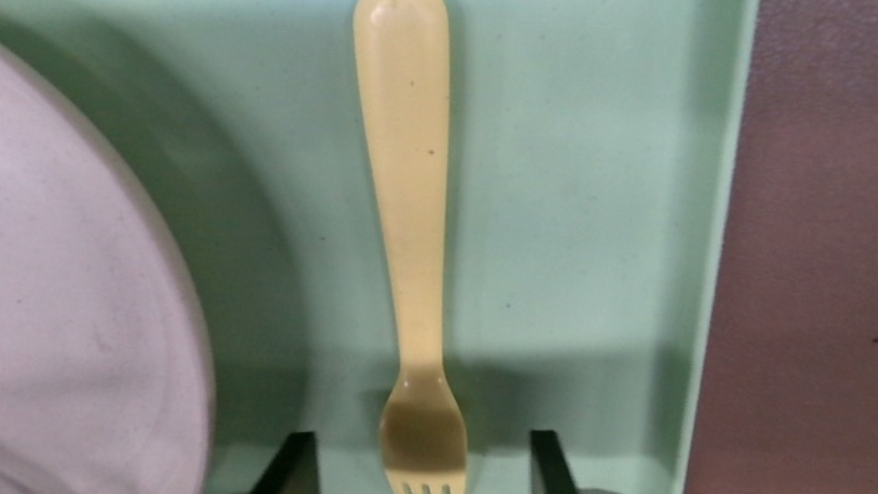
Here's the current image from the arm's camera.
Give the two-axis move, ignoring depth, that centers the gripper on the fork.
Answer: left by 2 millimetres; up by 62 millimetres
